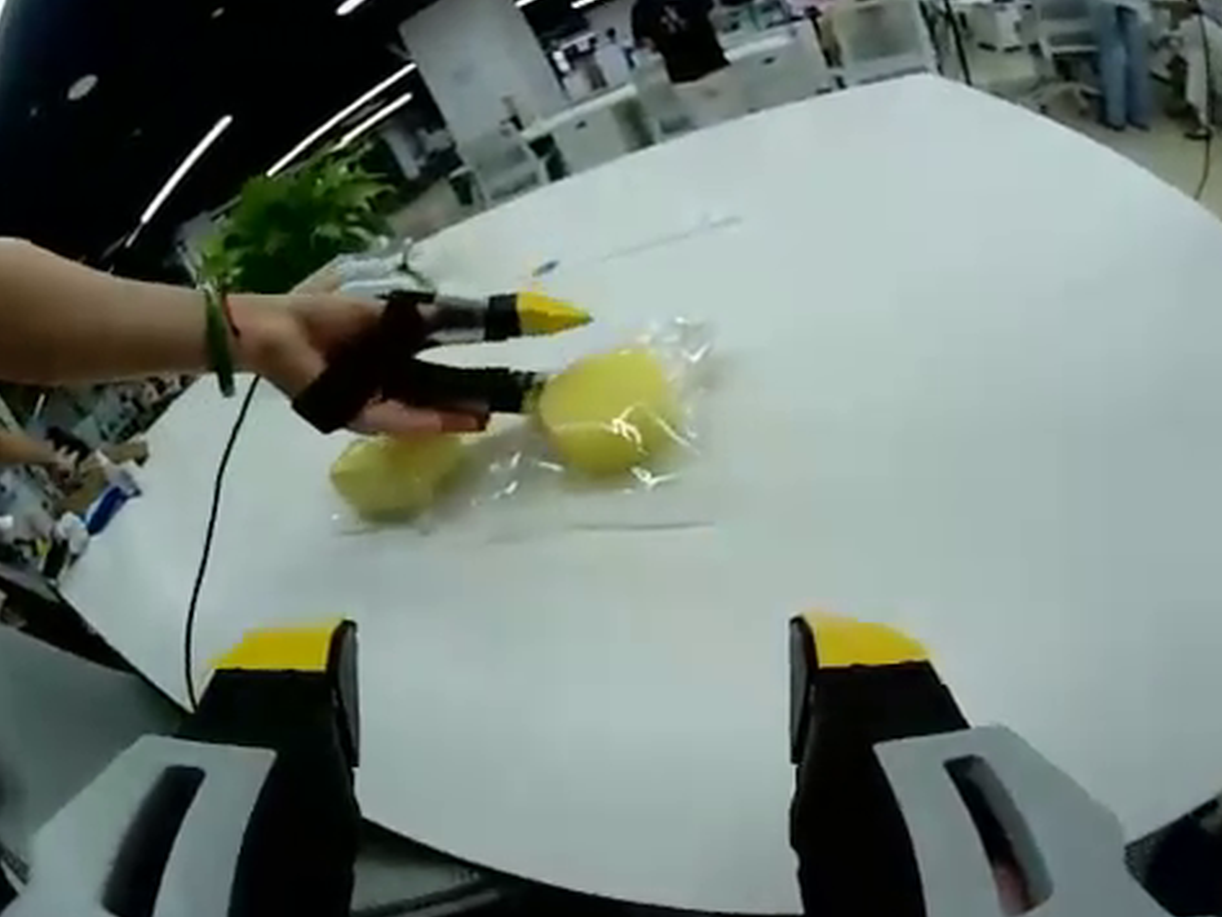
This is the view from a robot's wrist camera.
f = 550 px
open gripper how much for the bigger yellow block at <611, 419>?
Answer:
Approx. 2.9 inches.
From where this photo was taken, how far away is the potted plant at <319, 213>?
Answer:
Approx. 31.8 inches.
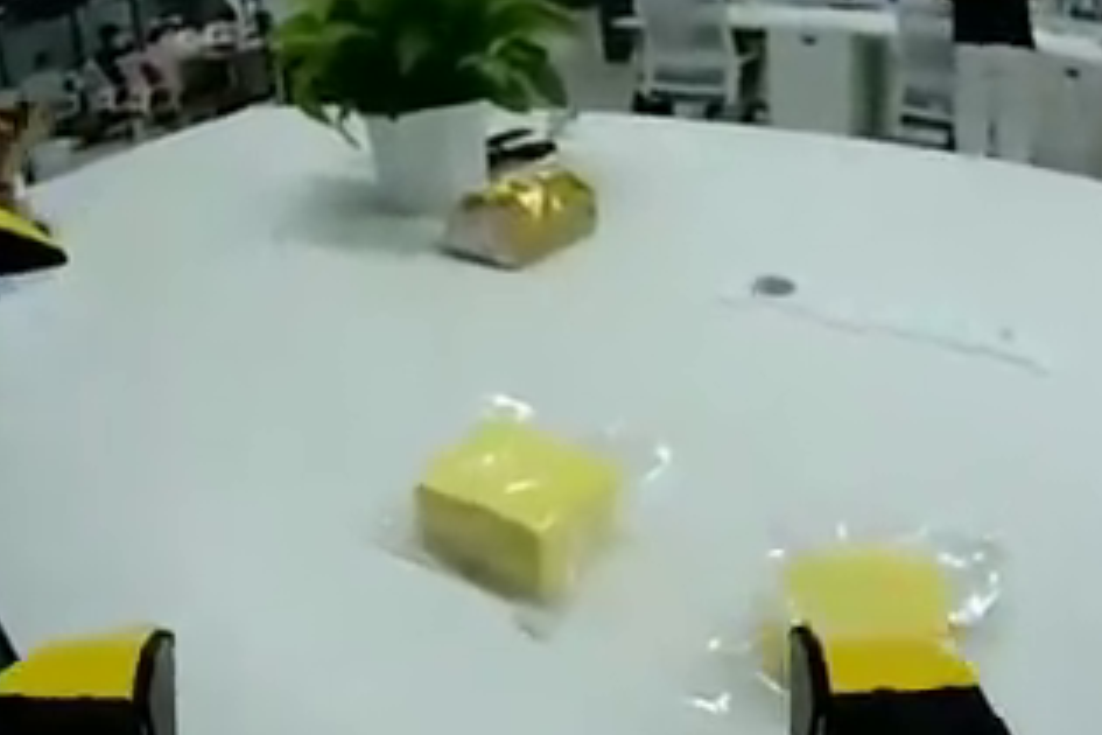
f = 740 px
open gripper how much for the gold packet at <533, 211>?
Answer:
Approx. 3.3 inches.
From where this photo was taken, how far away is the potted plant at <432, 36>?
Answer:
Approx. 30.6 inches.
